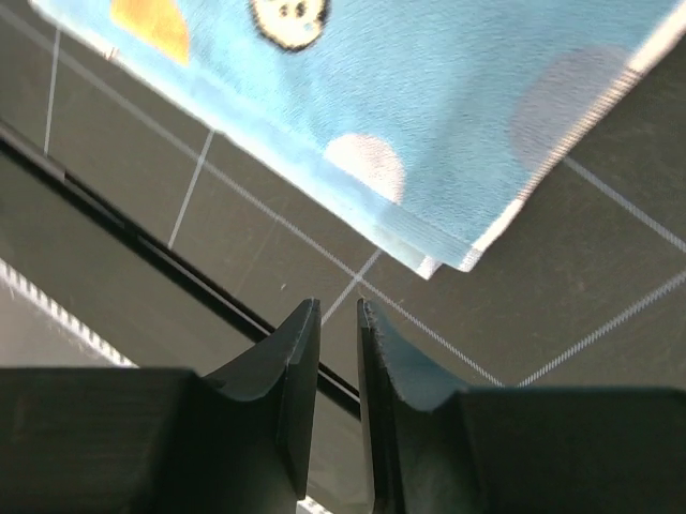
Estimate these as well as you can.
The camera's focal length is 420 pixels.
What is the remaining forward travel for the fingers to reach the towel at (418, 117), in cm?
7.1 centimetres.

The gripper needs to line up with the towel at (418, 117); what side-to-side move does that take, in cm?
3.3 centimetres right.

